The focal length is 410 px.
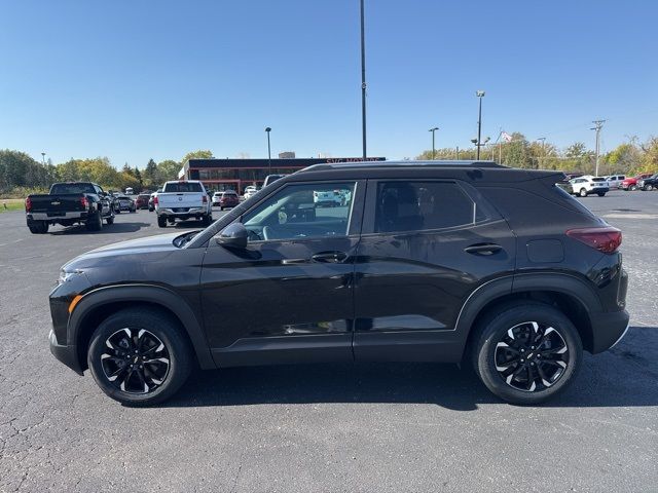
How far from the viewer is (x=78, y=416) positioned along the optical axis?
319 cm

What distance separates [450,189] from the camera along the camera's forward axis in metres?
3.21

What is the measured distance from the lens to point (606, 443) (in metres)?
2.73

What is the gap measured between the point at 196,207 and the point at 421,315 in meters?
14.7

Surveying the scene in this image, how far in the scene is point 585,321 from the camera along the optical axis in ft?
10.5

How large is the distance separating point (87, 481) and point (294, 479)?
4.17ft

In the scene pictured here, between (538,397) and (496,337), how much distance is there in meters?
0.59

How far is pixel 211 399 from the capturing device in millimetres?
3404

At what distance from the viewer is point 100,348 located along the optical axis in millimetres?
3234

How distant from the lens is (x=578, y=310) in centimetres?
322

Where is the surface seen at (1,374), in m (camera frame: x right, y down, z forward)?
(-3.15, 1.23, 3.92)

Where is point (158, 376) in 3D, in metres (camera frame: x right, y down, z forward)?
(-1.38, 1.05, 3.30)

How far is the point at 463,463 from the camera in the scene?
2572 mm

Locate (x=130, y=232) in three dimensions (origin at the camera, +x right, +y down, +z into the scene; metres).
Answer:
(-7.67, -0.54, 15.70)

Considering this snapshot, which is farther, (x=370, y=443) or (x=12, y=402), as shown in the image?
(x=12, y=402)

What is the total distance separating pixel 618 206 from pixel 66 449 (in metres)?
26.0

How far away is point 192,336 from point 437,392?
2062mm

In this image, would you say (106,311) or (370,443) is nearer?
(370,443)

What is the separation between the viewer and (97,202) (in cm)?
1652

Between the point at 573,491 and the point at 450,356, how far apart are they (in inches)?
44.1
